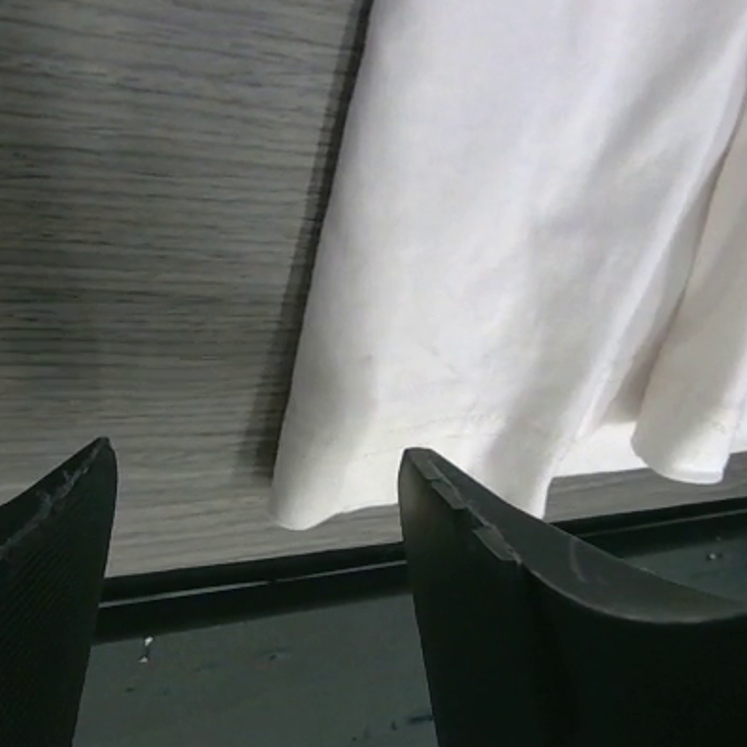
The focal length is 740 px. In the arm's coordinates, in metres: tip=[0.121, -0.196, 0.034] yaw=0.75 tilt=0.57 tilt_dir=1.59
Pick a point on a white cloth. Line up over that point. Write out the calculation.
White cloth: pixel (598, 259)
Going straight down, the gripper lands at: (219, 404)
Error right in the image ≈ 0.099 m
Error up in the image ≈ 0.025 m
Image right, in the arm's axes = (cos(yaw), sin(yaw)) = (cos(0.75), sin(0.75)) = (0.732, 0.682)
Image up, in the arm's axes = (-sin(yaw), cos(yaw)) = (-0.682, 0.732)
Move = error right · image right + error up · image up = 0.099 · (0.732, 0.682) + 0.025 · (-0.682, 0.732) = (0.055, 0.086) m
Goal = tip + move = (0.121, -0.196) + (0.055, 0.086) = (0.176, -0.110) m
Length of the move = √(0.055² + 0.086²) = 0.102 m
Lined up before moving (within 0.02 m)? 0.102 ≥ 0.02, so no
